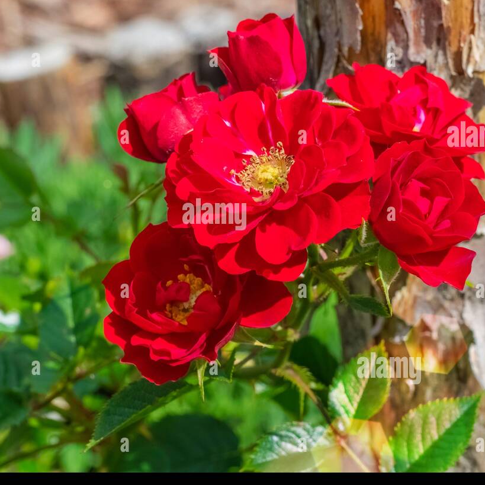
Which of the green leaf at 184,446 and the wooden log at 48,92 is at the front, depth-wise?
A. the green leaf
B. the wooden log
A.
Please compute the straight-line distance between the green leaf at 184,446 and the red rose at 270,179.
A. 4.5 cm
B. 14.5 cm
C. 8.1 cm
B.
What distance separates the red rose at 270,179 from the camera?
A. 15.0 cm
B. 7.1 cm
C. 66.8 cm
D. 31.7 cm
D.
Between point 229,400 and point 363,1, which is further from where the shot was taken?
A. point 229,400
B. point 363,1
A.
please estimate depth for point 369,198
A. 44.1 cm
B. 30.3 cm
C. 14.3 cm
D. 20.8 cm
B.
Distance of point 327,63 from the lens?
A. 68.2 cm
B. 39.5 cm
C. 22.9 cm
B.
